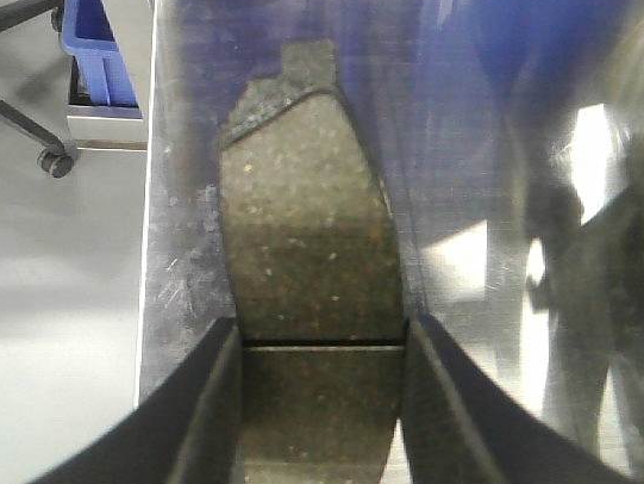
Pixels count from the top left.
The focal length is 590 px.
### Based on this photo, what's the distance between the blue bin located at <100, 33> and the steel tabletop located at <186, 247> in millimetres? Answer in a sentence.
The distance is about 542 millimetres.

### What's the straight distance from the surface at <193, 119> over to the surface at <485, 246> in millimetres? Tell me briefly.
Close to 228 millimetres.

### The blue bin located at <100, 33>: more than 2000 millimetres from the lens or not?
nope

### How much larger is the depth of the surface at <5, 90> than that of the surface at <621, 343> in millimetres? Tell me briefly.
Around 929 millimetres deeper.

